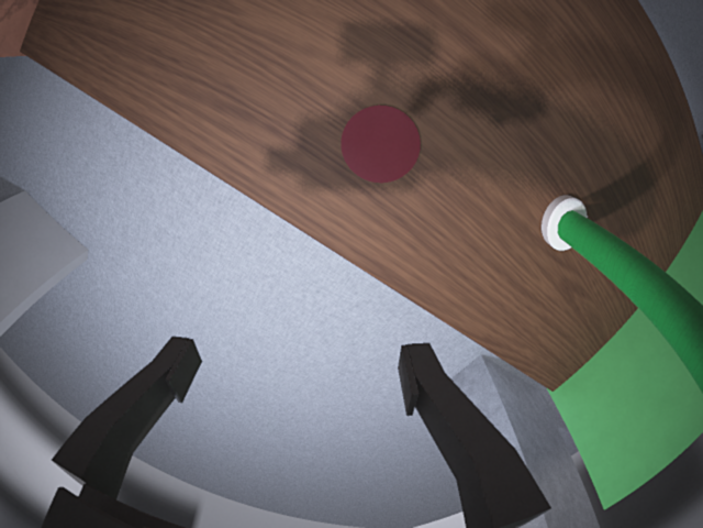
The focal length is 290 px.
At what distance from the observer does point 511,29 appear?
9.98 inches

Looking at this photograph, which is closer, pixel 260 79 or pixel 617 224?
pixel 260 79

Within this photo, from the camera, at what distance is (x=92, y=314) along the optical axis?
127.4cm

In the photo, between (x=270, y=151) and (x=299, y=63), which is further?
(x=270, y=151)

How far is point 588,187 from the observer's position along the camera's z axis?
13.93 inches

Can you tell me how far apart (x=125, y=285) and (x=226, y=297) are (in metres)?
0.615

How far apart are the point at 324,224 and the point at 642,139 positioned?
60.7 centimetres

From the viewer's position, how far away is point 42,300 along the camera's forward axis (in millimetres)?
1252

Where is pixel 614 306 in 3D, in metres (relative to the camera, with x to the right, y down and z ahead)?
(0.620, 0.100, 0.474)

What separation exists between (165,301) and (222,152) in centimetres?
119.3

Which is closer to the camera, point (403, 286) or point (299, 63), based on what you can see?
point (299, 63)

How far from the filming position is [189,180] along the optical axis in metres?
0.945

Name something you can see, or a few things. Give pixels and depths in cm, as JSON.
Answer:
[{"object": "coaster", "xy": [380, 144], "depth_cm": 33.7}]

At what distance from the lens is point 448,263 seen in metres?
0.420

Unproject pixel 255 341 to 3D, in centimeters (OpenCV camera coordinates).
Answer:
(-46.6, 37.5, 131.1)

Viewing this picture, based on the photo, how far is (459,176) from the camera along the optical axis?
0.358m

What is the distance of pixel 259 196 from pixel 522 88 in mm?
394

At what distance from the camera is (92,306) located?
1.244 metres
